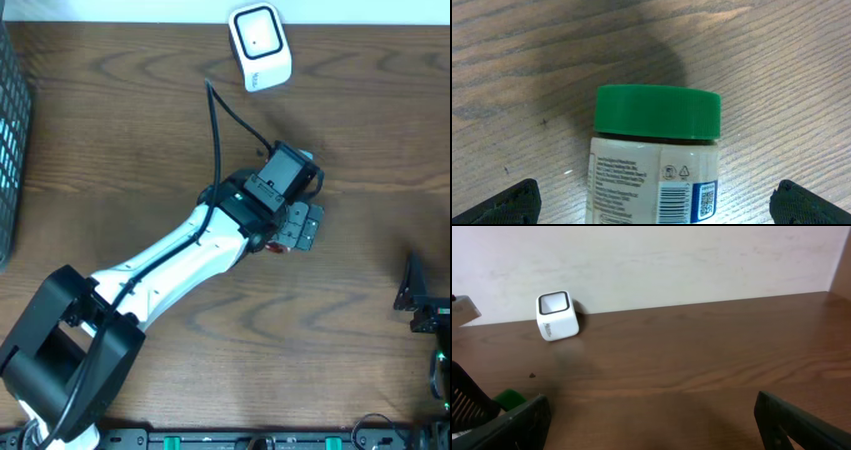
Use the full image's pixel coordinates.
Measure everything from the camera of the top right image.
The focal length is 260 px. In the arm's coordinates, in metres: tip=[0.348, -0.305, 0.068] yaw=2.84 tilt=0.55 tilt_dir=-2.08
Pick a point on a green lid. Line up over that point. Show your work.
Green lid: pixel (659, 111)
Where the gripper would land: (650, 189)
Offset right in the picture ≈ 0.003 m
Offset up in the picture ≈ 0.030 m
Picture right, in the arm's axes = (cos(yaw), sin(yaw)) = (cos(2.84), sin(2.84)) = (-0.955, 0.297)
Picture up, in the arm's axes = (-sin(yaw), cos(yaw)) = (-0.297, -0.955)
Move = offset right × picture right + offset up × picture up = 0.003 × (-0.955, 0.297) + 0.030 × (-0.297, -0.955) = (-0.012, -0.028) m
Goal = tip + move = (0.348, -0.305) + (-0.012, -0.028) = (0.336, -0.333) m
Distance to move = √((-0.012)² + (-0.028)²) = 0.030 m
Lined up already (within 0.02 m)? 0.030 ≥ 0.02, so no
